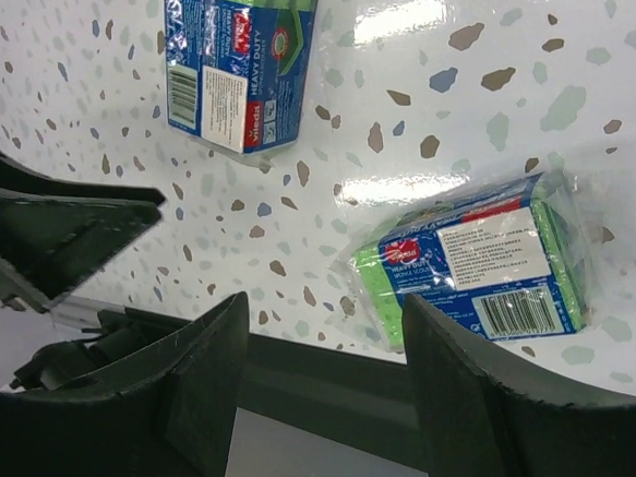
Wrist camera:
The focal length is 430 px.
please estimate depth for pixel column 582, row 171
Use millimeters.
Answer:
I'd estimate 239 mm.
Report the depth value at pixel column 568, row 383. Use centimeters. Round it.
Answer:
That's 7 cm.
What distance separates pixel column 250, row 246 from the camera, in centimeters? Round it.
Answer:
Depth: 42 cm.
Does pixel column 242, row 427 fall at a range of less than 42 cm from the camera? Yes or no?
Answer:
no
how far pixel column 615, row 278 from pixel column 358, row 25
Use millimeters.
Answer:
~224 mm
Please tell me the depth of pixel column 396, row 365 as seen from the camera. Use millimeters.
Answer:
Approximately 364 mm.
